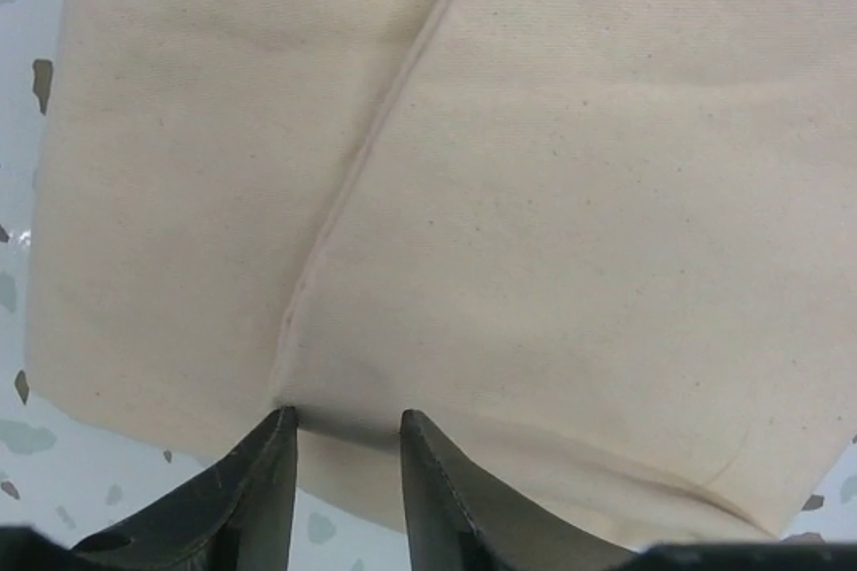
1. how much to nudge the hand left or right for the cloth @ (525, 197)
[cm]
4.4 centimeters right
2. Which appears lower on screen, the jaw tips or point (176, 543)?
Point (176, 543)
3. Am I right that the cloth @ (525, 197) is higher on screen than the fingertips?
Yes
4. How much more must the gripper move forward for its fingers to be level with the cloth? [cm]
About 4.7 centimeters
